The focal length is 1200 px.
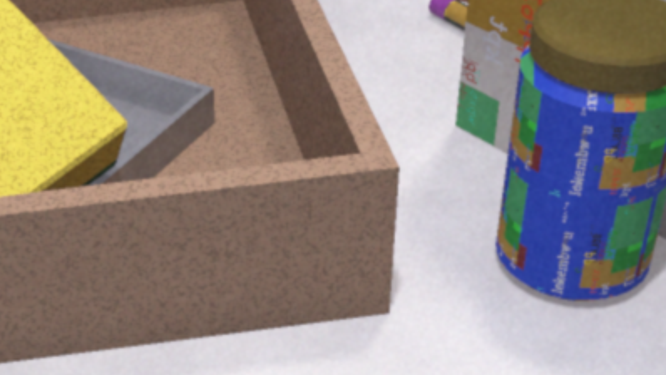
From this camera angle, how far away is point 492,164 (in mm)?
600

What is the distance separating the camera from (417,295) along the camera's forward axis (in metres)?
0.520

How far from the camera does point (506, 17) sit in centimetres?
57.2

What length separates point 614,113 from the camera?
1.505ft

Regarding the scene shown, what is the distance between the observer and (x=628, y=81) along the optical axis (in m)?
0.454
